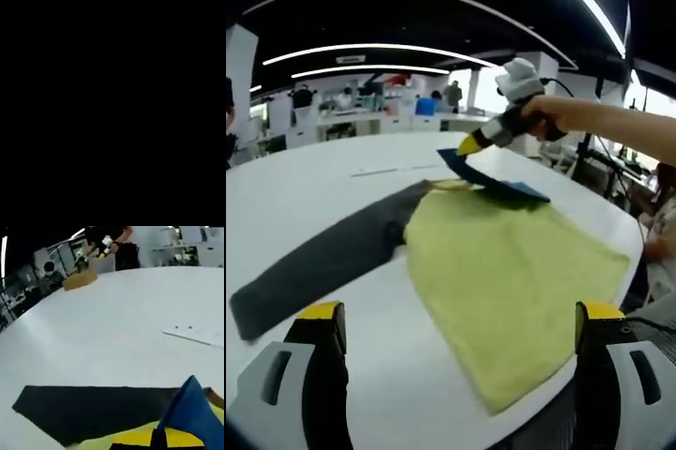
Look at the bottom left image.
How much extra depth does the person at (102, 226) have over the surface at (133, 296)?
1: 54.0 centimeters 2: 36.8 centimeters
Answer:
1
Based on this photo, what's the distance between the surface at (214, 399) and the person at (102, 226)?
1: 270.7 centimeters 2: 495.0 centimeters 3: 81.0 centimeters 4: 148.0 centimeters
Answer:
4
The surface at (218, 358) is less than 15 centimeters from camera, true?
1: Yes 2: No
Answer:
2
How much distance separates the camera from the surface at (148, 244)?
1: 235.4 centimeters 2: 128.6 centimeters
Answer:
1
